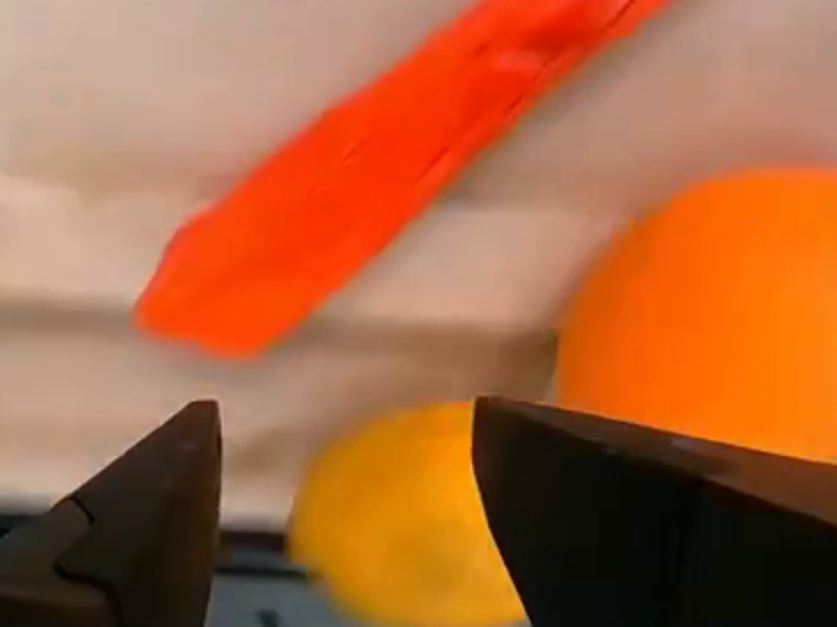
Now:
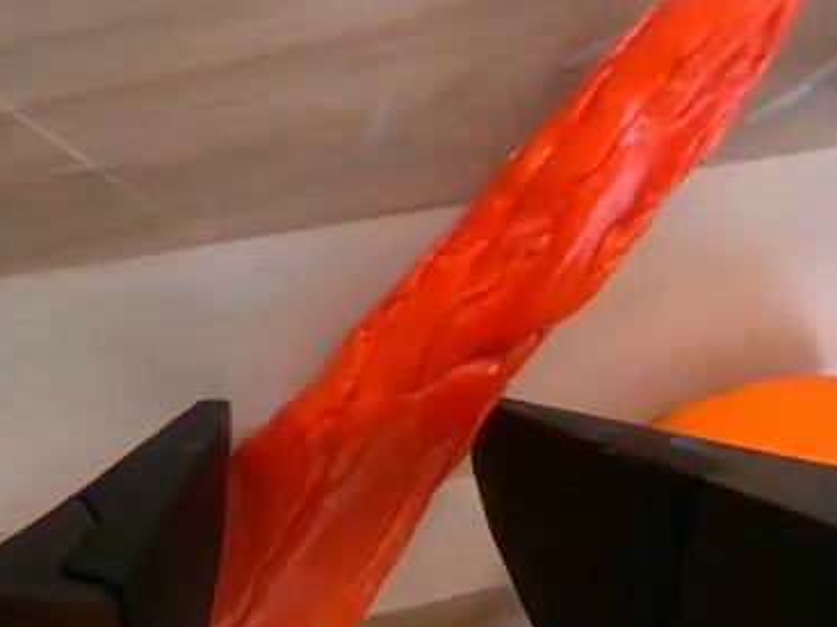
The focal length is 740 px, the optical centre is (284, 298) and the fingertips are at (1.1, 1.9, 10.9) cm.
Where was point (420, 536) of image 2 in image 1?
[410, 240]
